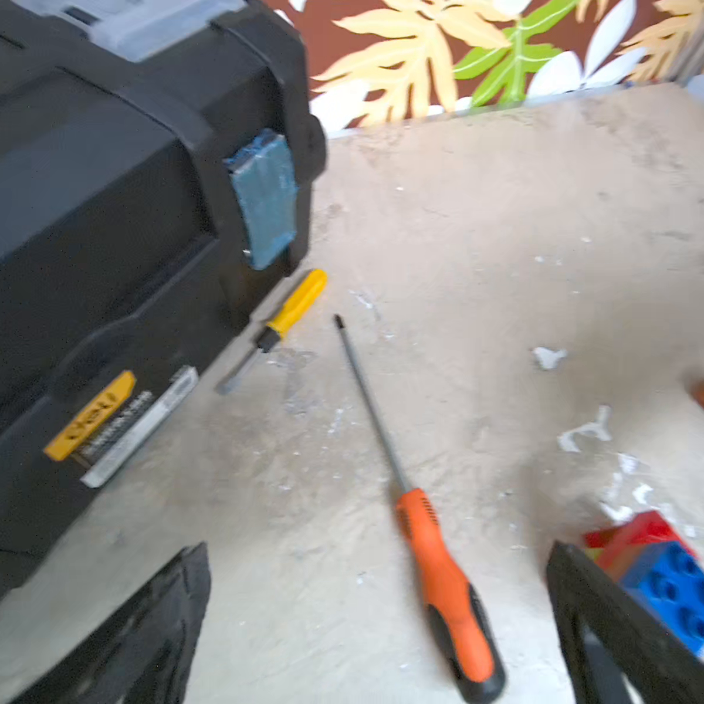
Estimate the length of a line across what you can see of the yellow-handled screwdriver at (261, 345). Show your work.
Physical size ≈ 12.6 cm
Edges: (221, 394), (324, 271)
Size in the image = √((324 − 221)² + (394 − 271)²) = 160 px
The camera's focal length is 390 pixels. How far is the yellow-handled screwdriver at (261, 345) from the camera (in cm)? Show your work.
Depth = focal length × physical size ÷ size in the image = 390 × 12.6 ÷ 160 = 30.7 cm
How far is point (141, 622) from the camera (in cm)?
6.9
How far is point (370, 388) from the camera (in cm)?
31.3
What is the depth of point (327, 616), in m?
0.24
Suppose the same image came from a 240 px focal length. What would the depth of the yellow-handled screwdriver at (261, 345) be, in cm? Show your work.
Depth = focal length × physical size ÷ size in the image = 240 × 12.6 ÷ 160 = 18.9 cm
